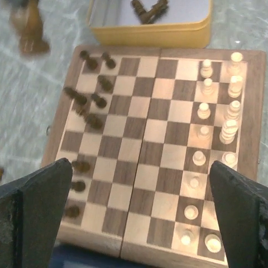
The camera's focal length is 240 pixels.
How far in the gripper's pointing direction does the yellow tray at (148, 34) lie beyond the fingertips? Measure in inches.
About 9.9 inches.
